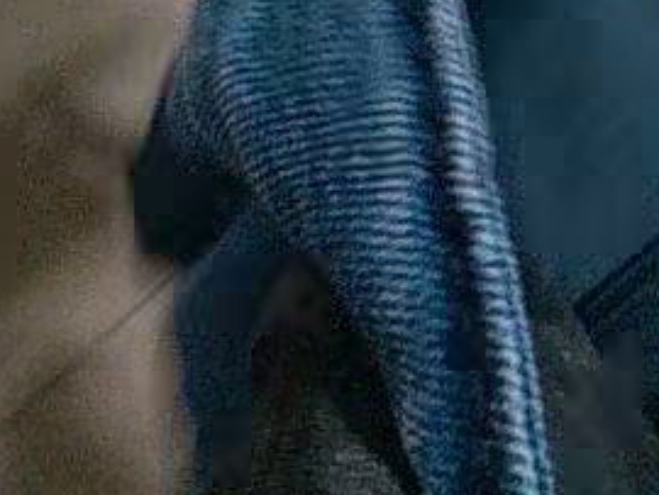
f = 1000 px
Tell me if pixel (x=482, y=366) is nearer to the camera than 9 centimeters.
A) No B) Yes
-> B
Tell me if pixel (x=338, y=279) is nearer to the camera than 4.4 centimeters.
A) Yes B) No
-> B
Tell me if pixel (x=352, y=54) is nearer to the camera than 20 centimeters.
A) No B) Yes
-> B
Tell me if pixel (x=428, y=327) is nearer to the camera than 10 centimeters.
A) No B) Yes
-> B
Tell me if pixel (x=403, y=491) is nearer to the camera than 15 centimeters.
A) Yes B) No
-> A
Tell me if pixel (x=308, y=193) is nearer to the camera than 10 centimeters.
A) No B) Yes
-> B
